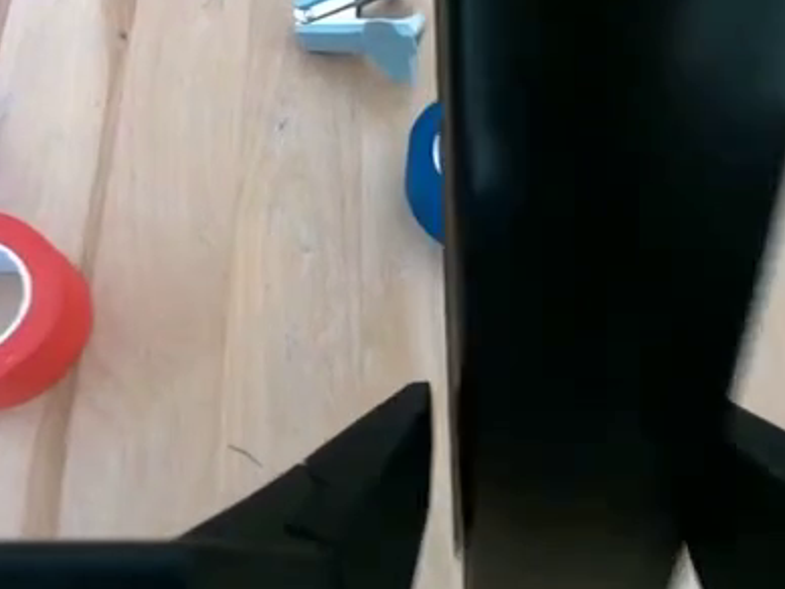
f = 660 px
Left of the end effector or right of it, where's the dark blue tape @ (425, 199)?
left
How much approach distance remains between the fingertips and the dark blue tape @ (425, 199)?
14.3 centimeters
